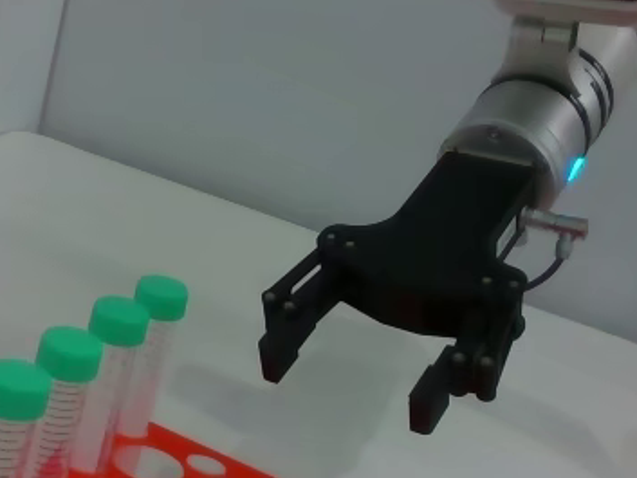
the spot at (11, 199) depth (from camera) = 0.812 m
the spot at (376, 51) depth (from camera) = 0.947 m
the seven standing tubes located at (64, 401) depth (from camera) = 0.362 m
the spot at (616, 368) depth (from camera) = 0.870 m
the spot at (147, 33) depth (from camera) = 0.978 m
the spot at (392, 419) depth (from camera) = 0.659 m
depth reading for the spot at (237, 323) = 0.723 m
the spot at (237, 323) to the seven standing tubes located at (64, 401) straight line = 0.363 m
